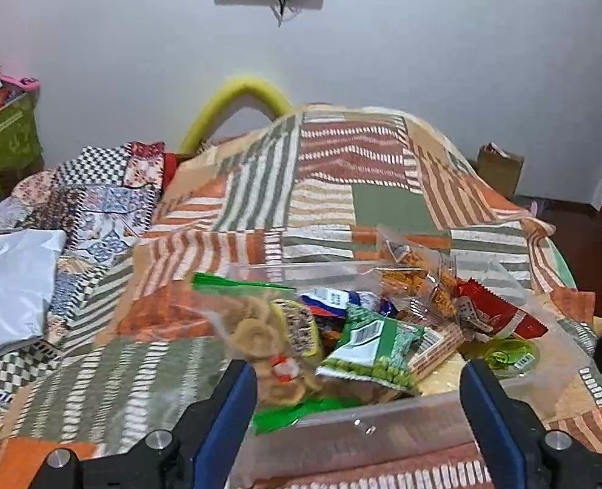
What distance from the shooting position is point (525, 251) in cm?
42.3

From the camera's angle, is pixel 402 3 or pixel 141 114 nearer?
pixel 402 3

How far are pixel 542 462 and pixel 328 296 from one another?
0.687 feet

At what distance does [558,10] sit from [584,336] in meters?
1.74

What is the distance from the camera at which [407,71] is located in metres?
1.42

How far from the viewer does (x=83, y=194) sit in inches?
32.81

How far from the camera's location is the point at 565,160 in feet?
5.61

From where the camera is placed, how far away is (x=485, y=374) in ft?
0.31

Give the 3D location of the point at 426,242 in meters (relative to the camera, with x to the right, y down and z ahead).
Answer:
(0.145, -0.004, 0.415)

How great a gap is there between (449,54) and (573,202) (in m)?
1.33

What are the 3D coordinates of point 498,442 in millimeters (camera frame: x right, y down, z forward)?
(47, 48, 72)

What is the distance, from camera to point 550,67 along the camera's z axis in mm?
1379

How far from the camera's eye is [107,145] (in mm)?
1482

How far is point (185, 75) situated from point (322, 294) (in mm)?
1406

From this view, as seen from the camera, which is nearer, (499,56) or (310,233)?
(310,233)

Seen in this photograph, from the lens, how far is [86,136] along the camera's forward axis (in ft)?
4.73

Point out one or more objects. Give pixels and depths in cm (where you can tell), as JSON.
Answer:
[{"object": "green jelly cup", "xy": [508, 355], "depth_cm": 25.3}, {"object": "clear plastic bin", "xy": [359, 425]}, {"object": "red packet", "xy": [499, 318], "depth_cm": 25.2}, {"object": "green pea packet", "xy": [377, 346], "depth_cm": 20.2}]
